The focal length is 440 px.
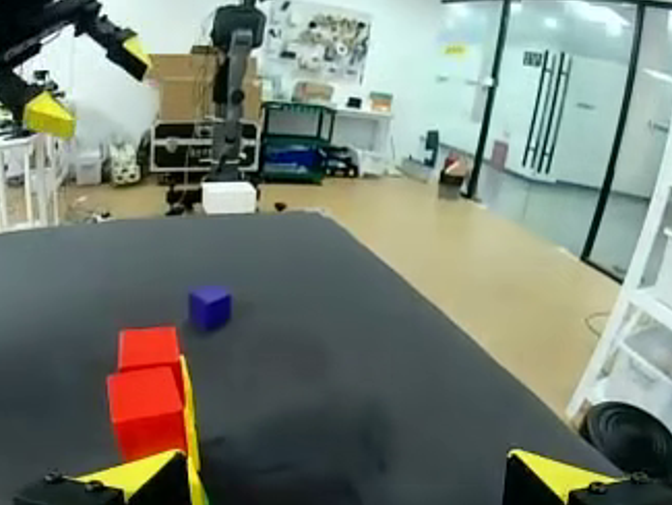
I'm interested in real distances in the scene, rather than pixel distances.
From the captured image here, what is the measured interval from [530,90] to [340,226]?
3.390m

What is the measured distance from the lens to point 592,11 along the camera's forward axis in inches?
103.80

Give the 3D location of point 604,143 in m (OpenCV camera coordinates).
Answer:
(2.001, -0.883, 2.792)

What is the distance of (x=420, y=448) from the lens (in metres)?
0.301

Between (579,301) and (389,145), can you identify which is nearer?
(579,301)

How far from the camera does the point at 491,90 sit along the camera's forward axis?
12.232 feet

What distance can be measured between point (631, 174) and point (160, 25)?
13.565 ft

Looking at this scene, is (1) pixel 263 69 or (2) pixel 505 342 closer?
(2) pixel 505 342

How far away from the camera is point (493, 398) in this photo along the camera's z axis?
0.364 meters

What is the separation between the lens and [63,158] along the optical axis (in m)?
3.426

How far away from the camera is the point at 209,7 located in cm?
353.3

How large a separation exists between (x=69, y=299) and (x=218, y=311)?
187mm

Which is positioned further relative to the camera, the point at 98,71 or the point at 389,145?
the point at 389,145

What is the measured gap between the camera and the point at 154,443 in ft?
0.504

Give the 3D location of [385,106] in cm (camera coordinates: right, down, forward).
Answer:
(48.8, -150.2, 429.0)

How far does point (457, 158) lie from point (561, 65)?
1432mm

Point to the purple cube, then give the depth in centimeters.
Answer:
(209, 309), 41.1 centimeters

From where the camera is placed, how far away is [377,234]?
2.950 metres
